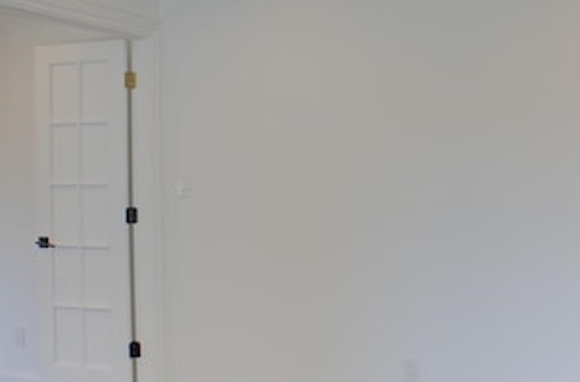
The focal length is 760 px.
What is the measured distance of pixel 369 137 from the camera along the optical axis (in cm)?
381

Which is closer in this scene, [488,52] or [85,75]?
[488,52]

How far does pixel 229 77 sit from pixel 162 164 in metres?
0.62

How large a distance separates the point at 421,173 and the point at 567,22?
100 cm

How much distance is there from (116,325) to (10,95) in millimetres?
1590

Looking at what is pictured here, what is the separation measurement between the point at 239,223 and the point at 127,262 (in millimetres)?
681

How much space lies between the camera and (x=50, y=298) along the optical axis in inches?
180

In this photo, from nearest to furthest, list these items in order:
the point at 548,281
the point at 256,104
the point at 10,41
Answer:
the point at 548,281
the point at 256,104
the point at 10,41

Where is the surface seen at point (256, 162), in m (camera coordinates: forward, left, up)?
(4.10, 0.17, 0.16)

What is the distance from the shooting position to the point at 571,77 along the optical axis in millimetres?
3373

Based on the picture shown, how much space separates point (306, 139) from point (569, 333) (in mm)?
1617

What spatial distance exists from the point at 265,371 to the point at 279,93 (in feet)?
4.84

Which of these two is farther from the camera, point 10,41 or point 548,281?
point 10,41

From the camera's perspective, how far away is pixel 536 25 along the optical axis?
11.3 ft

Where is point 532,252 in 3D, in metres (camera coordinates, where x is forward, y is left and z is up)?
(3.49, -1.14, -0.29)

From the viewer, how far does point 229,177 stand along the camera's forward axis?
4.17 meters

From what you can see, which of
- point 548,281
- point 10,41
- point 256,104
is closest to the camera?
point 548,281

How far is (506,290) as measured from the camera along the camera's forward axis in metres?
3.55

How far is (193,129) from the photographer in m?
4.27

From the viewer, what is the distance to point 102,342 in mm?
4435

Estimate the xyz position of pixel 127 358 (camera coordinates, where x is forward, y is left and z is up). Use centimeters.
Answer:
(438, 88, -92)

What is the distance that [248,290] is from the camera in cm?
415
